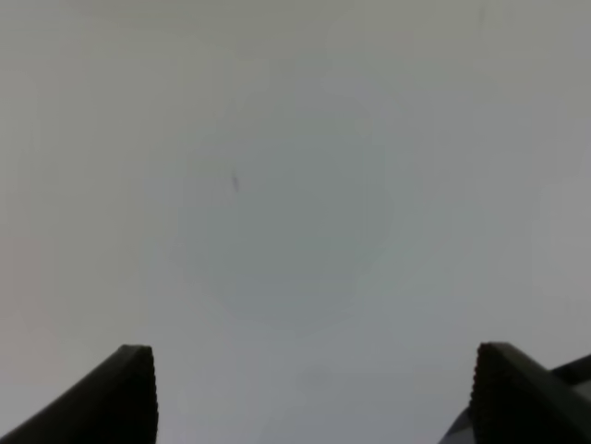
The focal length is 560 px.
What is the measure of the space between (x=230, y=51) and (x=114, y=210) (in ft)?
0.434

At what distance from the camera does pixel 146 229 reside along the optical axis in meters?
0.378

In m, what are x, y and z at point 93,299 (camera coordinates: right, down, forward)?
(-0.134, 0.053, 0.377)

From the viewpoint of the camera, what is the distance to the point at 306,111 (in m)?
0.381

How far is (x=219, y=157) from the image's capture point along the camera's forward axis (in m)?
0.380

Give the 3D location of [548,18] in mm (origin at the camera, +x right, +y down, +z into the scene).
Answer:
(171, -136, 382)

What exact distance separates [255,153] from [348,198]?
70mm

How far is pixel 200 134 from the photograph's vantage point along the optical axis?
380 millimetres

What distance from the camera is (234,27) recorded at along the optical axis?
0.380 metres

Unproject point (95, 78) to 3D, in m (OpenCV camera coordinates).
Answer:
(-0.134, -0.094, 0.378)

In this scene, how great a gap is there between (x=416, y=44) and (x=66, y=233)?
26.7 cm

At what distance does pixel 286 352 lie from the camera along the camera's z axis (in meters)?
0.379

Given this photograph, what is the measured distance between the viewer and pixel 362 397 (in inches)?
14.93

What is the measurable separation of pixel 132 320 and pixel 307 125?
17.6 cm

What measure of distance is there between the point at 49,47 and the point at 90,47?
27mm

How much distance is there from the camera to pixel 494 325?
382mm

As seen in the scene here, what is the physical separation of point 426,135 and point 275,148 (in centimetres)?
10.2

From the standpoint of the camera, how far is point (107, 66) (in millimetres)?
378
